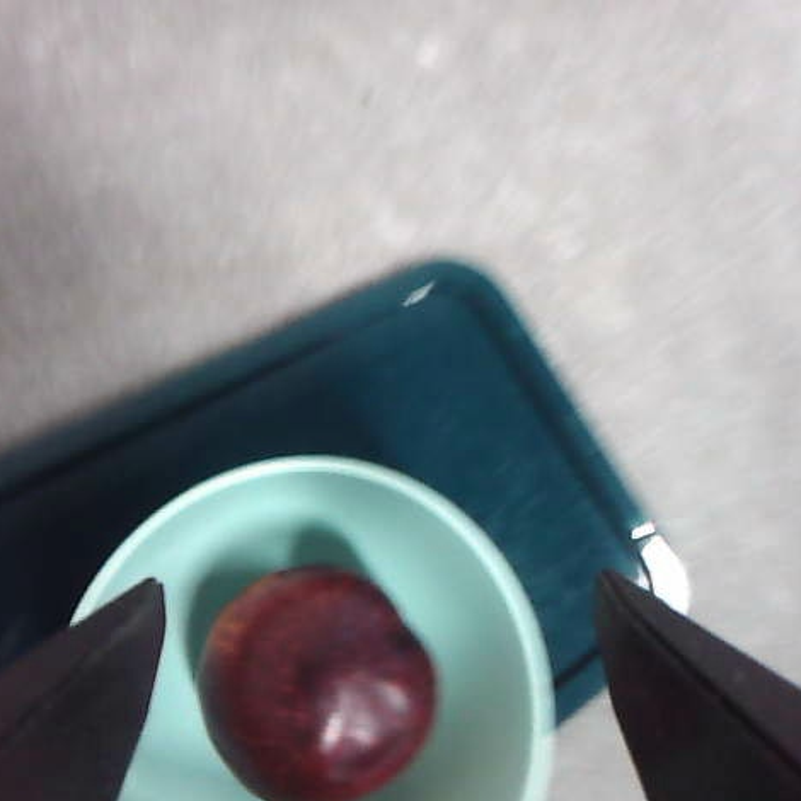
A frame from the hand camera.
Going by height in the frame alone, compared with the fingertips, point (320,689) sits lower.
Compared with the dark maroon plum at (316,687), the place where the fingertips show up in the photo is higher.
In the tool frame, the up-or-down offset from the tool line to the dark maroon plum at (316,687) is 6.0 centimeters down.
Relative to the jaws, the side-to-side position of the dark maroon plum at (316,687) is 1.7 centimeters left.
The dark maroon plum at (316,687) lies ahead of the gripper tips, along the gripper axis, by 4.9 centimeters.
